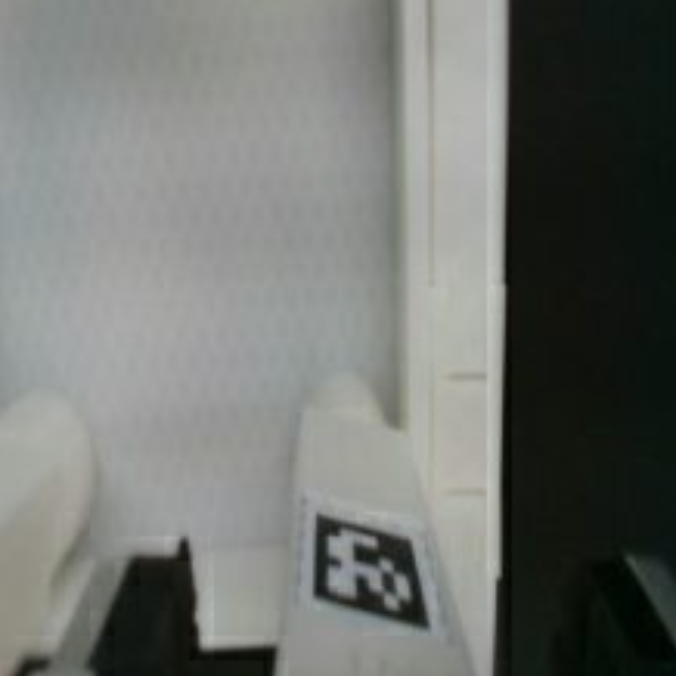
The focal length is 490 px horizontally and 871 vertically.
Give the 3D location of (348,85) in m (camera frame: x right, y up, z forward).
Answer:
(0.004, 0.047, 0.160)

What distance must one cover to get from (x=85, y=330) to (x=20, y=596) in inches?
2.07

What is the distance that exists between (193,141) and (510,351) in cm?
11.6

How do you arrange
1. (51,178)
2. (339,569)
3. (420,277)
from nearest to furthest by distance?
(339,569) → (420,277) → (51,178)

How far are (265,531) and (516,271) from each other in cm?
10.3

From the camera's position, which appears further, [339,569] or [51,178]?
[51,178]

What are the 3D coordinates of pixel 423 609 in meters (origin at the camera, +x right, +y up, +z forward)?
(0.015, -0.027, 0.088)

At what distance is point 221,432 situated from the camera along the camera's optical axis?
174mm

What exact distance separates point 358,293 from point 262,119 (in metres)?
0.046

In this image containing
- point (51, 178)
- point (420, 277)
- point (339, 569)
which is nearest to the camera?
point (339, 569)

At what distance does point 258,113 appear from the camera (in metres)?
0.161

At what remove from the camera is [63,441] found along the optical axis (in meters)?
0.159

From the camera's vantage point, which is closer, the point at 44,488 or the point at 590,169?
the point at 44,488

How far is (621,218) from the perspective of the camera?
6.59 inches

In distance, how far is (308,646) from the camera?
7.8 cm

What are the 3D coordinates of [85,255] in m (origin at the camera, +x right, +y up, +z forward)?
(-0.085, 0.015, 0.165)

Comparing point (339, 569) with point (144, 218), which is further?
point (144, 218)

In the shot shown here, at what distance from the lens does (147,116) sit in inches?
6.31

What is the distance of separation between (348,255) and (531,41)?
72 mm

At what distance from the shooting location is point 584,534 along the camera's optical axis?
0.595 ft

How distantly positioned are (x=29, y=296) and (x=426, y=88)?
136 millimetres

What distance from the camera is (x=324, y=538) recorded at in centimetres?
9.9

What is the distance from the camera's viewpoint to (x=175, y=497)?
0.177 m
